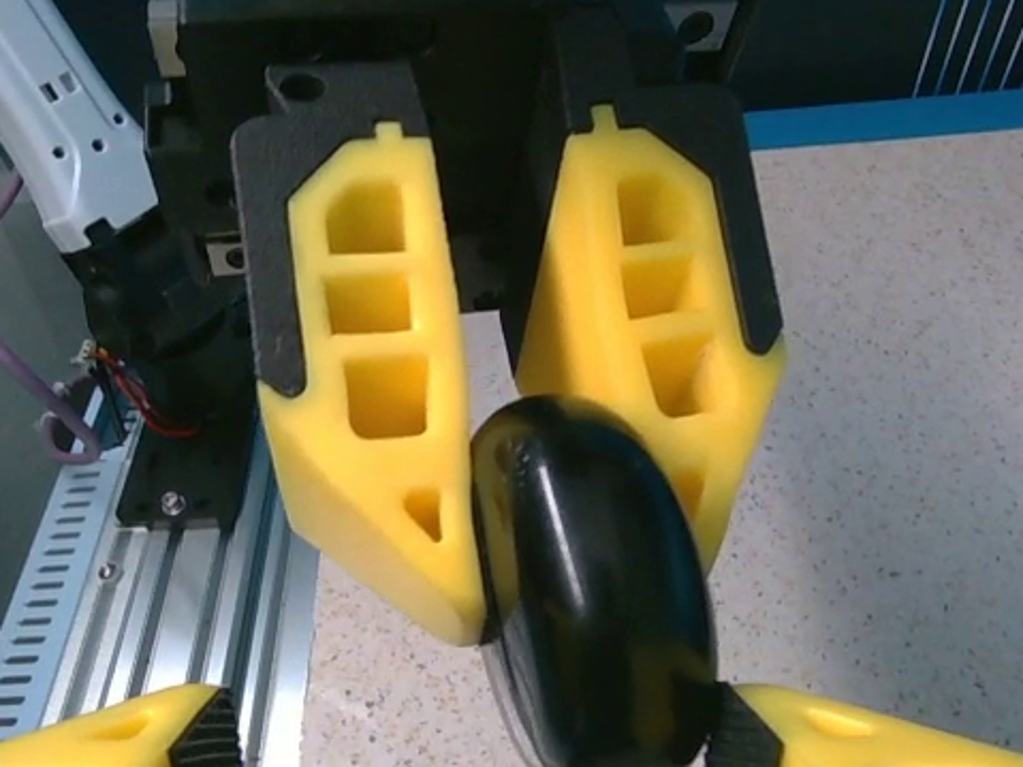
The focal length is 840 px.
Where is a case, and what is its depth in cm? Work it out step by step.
Position in the image: (596, 622)
Endpoints: (493, 611), (705, 587)
Apparent span = √((705 - 493)² + (611 - 587)²) = 213 px
Physical span ≈ 2.3 cm
Distance = focal length · physical span / apparent span = 840 · 2.3 / 213 = 9.1 cm
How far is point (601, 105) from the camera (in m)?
0.115
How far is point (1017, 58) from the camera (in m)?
0.706
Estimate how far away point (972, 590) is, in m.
0.410
